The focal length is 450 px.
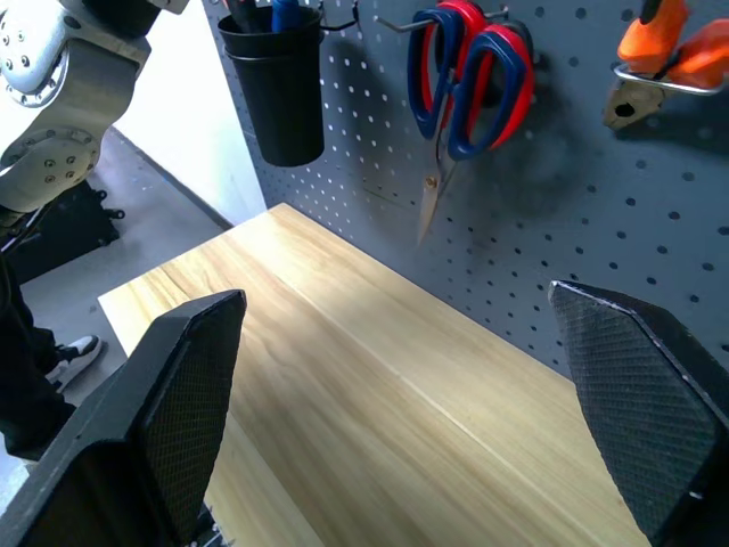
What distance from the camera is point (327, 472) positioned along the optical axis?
1.219ft

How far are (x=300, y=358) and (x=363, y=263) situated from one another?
6.23 inches

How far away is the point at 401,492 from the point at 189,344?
1.066 ft

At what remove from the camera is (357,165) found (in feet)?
1.72

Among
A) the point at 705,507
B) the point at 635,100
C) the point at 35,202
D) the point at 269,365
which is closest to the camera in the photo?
the point at 705,507

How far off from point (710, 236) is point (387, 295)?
317mm

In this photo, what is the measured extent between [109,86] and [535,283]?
1.137 feet

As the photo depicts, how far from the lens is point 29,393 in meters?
0.99

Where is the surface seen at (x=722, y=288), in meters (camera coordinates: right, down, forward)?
(0.224, 0.011, 0.271)

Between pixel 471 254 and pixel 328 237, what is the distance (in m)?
0.23

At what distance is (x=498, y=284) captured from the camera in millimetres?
421

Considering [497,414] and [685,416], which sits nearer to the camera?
[685,416]

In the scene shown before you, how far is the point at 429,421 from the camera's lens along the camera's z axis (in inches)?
15.45

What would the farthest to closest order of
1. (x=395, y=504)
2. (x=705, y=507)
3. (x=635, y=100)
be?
(x=395, y=504)
(x=635, y=100)
(x=705, y=507)

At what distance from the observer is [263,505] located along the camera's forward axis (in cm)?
35.9

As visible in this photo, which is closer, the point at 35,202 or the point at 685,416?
the point at 685,416

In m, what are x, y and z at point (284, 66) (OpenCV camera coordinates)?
(-0.056, -0.160, 0.353)

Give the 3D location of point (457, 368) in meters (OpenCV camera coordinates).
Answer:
(0.097, 0.093, 0.430)

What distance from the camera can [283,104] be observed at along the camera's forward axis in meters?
0.38

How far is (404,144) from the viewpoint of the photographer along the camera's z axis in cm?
42.9

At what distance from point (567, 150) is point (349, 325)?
0.934 feet

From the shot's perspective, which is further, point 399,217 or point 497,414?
point 399,217

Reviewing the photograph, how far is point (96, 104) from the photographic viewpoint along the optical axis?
0.25 m
